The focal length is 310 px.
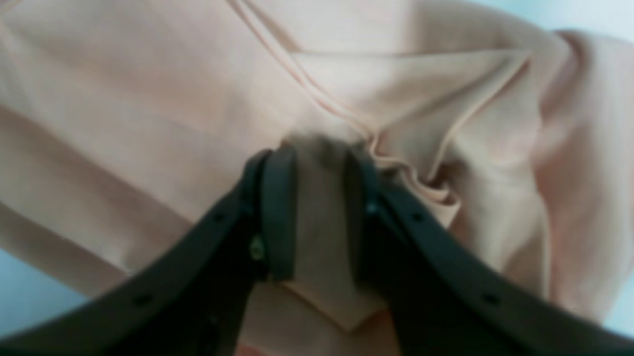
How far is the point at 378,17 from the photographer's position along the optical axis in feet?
0.409

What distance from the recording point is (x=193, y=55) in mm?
129

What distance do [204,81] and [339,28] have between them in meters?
0.059

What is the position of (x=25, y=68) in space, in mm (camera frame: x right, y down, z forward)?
(-121, -45, 129)

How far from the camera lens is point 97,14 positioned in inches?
5.05

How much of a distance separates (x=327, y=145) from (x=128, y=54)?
90 mm

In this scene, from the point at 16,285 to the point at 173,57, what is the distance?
0.127 meters

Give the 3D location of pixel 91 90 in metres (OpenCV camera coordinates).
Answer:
(-0.094, -0.037, 0.132)

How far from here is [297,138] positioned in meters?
0.127

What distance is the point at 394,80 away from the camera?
4.89 inches

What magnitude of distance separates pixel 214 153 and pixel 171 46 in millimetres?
46

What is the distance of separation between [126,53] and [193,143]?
0.045m

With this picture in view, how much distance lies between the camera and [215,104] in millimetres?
130

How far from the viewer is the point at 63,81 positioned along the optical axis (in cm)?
13.1

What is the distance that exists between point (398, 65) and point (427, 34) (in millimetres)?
16

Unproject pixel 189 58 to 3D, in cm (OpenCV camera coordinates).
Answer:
(-5.2, -4.9, 12.9)

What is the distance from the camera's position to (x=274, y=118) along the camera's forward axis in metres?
0.128

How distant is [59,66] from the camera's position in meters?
0.131
